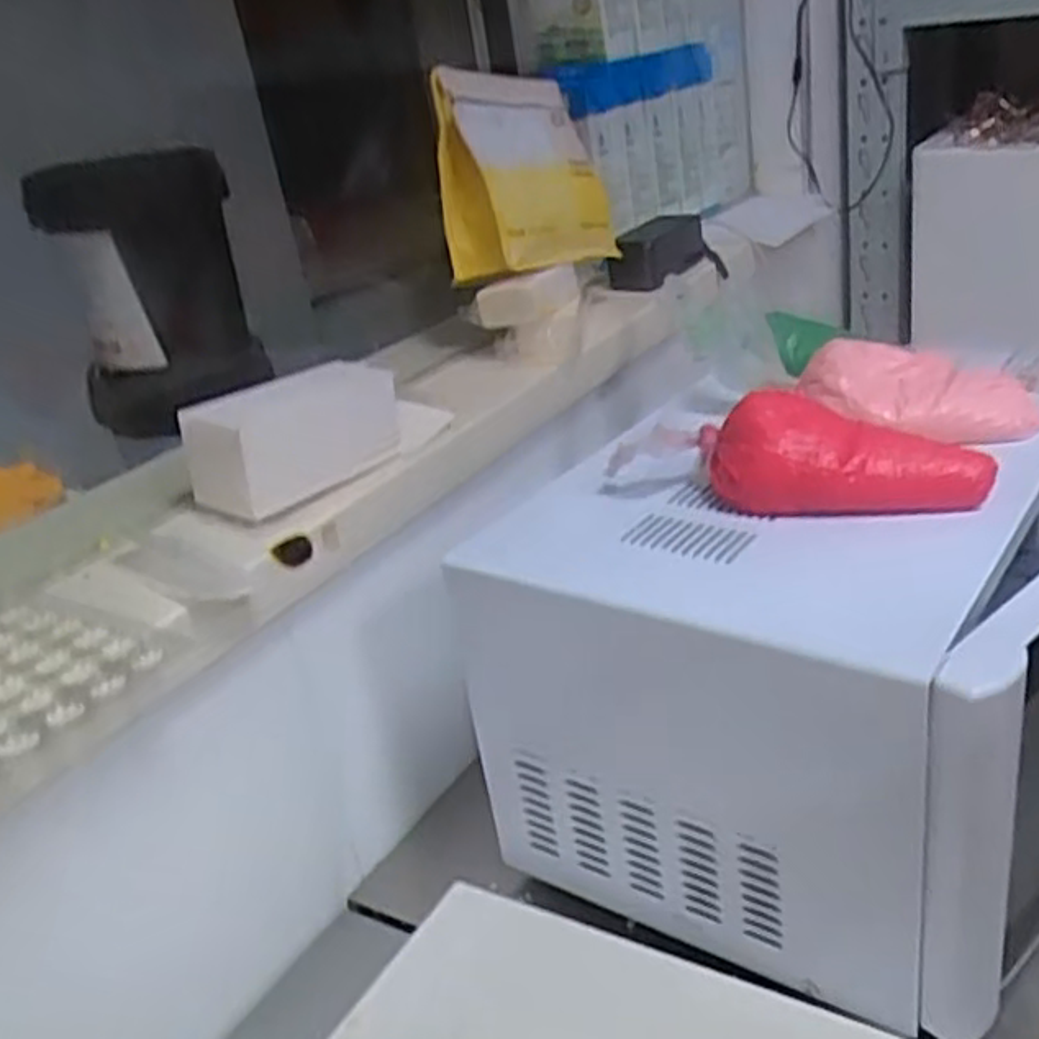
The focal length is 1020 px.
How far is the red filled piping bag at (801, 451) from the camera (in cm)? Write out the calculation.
Edges: (609, 461), (998, 464)
Real size ≈ 23.8 cm
Apparent size = √((998 - 609)² + (464 - 461)²) = 389 px
Distance from the camera = focal length · real size / apparent size = 1020 · 23.8 / 389 = 62.4 cm
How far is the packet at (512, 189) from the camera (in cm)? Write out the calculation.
Edges: (447, 66), (487, 281)
Real size ≈ 18.9 cm
Apparent size = √((487 - 447)² + (281 - 66)²) = 219 px
Distance from the camera = focal length · real size / apparent size = 1020 · 18.9 / 219 = 88.0 cm
